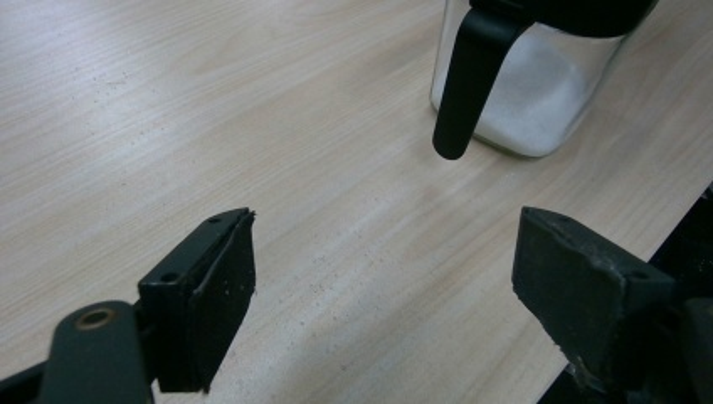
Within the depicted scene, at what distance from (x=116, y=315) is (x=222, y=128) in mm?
152

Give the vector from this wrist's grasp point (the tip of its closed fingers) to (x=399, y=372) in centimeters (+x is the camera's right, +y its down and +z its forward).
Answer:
(0.5, 5.2, 1.3)

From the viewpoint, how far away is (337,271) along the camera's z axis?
14.9cm

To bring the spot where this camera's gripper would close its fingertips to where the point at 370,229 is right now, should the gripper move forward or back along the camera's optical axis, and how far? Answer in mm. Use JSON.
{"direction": "forward", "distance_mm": 47}

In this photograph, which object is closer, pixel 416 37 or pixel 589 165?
pixel 589 165

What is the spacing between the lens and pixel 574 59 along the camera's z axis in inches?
5.48

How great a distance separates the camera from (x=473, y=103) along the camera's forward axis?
0.14 m

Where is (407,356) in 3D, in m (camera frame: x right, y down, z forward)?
(0.018, 0.055, 0.130)

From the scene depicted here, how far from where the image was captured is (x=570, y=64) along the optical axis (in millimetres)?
141

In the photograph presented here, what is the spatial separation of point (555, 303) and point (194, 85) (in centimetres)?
22.2

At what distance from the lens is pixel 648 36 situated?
249 millimetres

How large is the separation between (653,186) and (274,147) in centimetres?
18.7

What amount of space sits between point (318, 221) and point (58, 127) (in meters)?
0.16

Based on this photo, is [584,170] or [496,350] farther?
[584,170]

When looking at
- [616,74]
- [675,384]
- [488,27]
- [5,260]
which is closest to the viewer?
[675,384]

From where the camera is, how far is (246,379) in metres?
0.12

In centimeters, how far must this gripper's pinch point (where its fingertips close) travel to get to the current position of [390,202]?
5.6

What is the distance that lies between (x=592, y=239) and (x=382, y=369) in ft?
0.27

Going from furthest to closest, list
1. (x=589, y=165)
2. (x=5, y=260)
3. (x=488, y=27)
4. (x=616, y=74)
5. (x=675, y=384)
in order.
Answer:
(x=616, y=74) → (x=589, y=165) → (x=5, y=260) → (x=488, y=27) → (x=675, y=384)

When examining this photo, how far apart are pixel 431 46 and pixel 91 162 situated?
0.694 feet

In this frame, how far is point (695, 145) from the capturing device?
18.9cm

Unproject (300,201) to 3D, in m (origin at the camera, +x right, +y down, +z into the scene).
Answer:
(-0.026, -0.001, 0.170)

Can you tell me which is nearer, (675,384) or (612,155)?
(675,384)

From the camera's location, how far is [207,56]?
0.24 meters

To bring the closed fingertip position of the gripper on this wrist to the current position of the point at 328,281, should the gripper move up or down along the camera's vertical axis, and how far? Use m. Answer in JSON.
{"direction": "down", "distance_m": 0.024}

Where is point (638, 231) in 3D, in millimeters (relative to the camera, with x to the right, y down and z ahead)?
(124, 13, 159)

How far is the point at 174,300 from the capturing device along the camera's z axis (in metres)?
0.06
